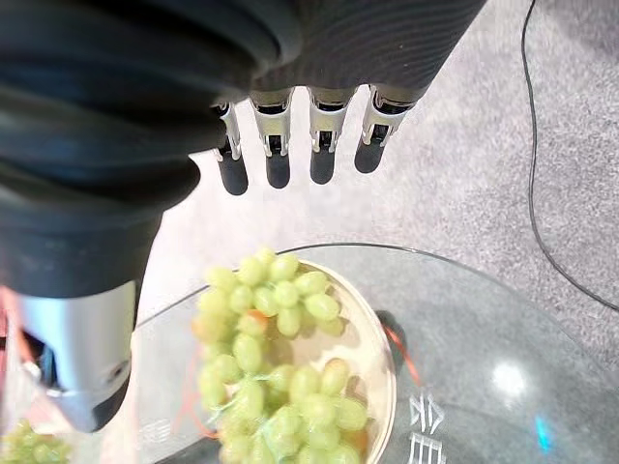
At what distance from the camera does the point at (225, 391) appear? Tell me briefly.
=> 0.214 m from the camera.
Compute the depth of the point at (589, 81) in camera coordinates. Tell me briefly.
=> 0.572 m from the camera.
What's the depth to the point at (448, 335)? Tell me briefly.
=> Roughly 0.597 m from the viewpoint.
Tell me the distance from the viewpoint to the point at (217, 247). Tell me briefly.
=> Roughly 1.002 m.
how far between the point at (217, 247) and the point at (379, 230)
Answer in a sentence.
=> My estimate is 0.534 m.
Along the viewing direction, how far away is the point at (379, 230)? Answer in a sentence.
=> The point at (379, 230) sits about 0.721 m away.
